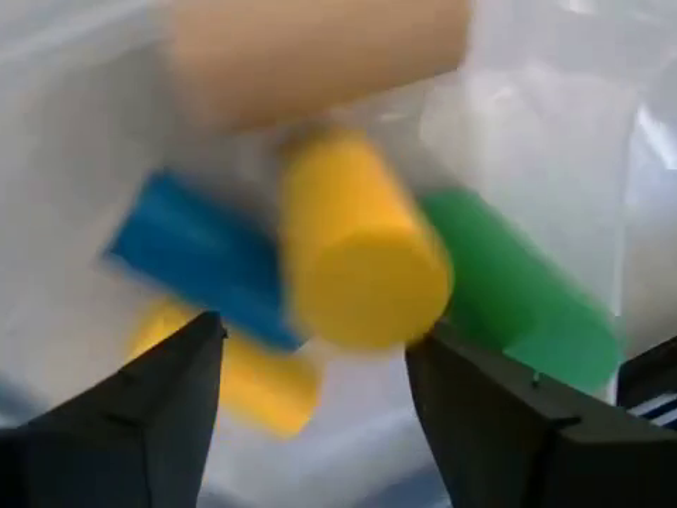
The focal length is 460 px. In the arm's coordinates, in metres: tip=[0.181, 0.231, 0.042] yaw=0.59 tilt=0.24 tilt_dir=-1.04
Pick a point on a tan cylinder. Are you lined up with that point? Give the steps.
Tan cylinder: at (310, 51)
Where the gripper would land: (309, 221)
Gap right in the image ≈ -0.003 m
Gap up in the image ≈ 0.058 m
Image right, in the arm's axes = (cos(yaw), sin(yaw)) = (cos(0.59), sin(0.59)) = (0.831, 0.556)
Image up, in the arm's axes = (-sin(yaw), cos(yaw)) = (-0.556, 0.831)
Move = gap right * image right + gap up * image up = -0.003 * (0.831, 0.556) + 0.058 * (-0.556, 0.831) = (-0.035, 0.047) m
Target = tip + move = (0.181, 0.231) + (-0.035, 0.047) = (0.146, 0.278) m
Distance to move = sqrt((-0.035)^2 + 0.047^2) = 0.059 m
Lined up (within 0.02 m)? 0.059 >= 0.02, so no
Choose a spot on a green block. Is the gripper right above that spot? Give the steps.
Green block: at (515, 288)
Where the gripper would land: (309, 221)
Gap right in the image ≈ 0.045 m
Gap up in the image ≈ 0.010 m (measured parallel to the ground, though from here the point appears below the landing spot)
Image right, in the arm's axes = (cos(yaw), sin(yaw)) = (cos(0.59), sin(0.59)) = (0.831, 0.556)
Image up, in the arm's axes = (-sin(yaw), cos(yaw)) = (-0.556, 0.831)
Move = gap right * image right + gap up * image up = 0.045 * (0.831, 0.556) + 0.010 * (-0.556, 0.831) = (0.032, 0.033) m
Target = tip + move = (0.181, 0.231) + (0.032, 0.033) = (0.213, 0.264) m
Distance to move = sqrt(0.032^2 + 0.033^2) = 0.046 m
Lined up (within 0.02 m)? 0.046 >= 0.02, so no
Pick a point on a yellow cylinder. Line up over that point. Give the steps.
Yellow cylinder: at (368, 261)
Where the gripper would land: (309, 221)
Gap right in the image ≈ 0.007 m
Gap up in the image ≈ 0.028 m (measured parallel to the ground, though from here the point appears below the landing spot)
Image right, in the arm's axes = (cos(yaw), sin(yaw)) = (cos(0.59), sin(0.59)) = (0.831, 0.556)
Image up, in the arm's axes = (-sin(yaw), cos(yaw)) = (-0.556, 0.831)
Move = gap right * image right + gap up * image up = 0.007 * (0.831, 0.556) + 0.028 * (-0.556, 0.831) = (-0.010, 0.027) m
Target = tip + move = (0.181, 0.231) + (-0.010, 0.027) = (0.171, 0.258) m
Distance to move = sqrt((-0.010)^2 + 0.027^2) = 0.029 m
Lined up before moving (within 0.02 m)? 0.029 >= 0.02, so no
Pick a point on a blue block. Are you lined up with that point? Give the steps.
Blue block: at (200, 261)
Where the gripper would land: (309, 221)
Gap right in the image ≈ -0.031 m
Gap up in the image ≈ 0.004 m
Image right, in the arm's axes = (cos(yaw), sin(yaw)) = (cos(0.59), sin(0.59)) = (0.831, 0.556)
Image up, in the arm's axes = (-sin(yaw), cos(yaw)) = (-0.556, 0.831)
Move = gap right * image right + gap up * image up = -0.031 * (0.831, 0.556) + 0.004 * (-0.556, 0.831) = (-0.028, -0.014) m
Target = tip + move = (0.181, 0.231) + (-0.028, -0.014) = (0.153, 0.217) m
Distance to move = sqrt((-0.028)^2 + (-0.014)^2) = 0.031 m
Lined up (within 0.02 m)? 0.031 >= 0.02, so no
